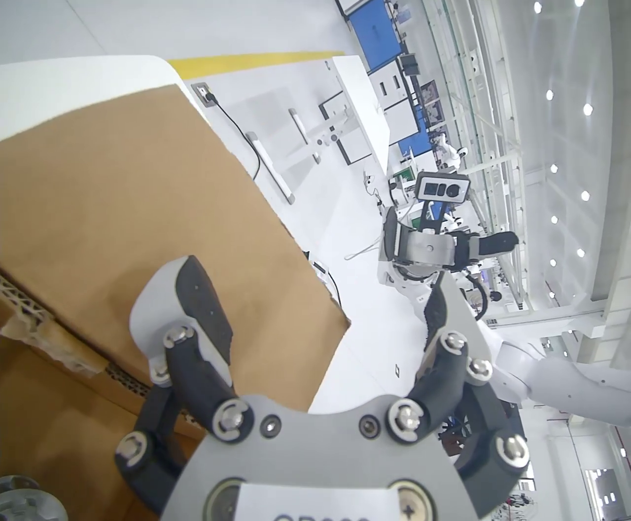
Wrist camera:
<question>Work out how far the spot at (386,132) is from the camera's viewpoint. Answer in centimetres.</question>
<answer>It's 157.0 centimetres away.</answer>
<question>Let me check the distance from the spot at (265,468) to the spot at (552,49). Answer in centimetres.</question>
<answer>Estimated: 664.2 centimetres.</answer>
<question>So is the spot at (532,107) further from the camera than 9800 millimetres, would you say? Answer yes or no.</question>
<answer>No.</answer>
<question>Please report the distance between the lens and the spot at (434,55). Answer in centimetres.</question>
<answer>437.2 centimetres, roughly.</answer>
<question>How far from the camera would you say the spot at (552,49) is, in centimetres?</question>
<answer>Maybe 355.2 centimetres.</answer>
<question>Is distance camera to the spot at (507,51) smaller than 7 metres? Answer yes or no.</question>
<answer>Yes.</answer>
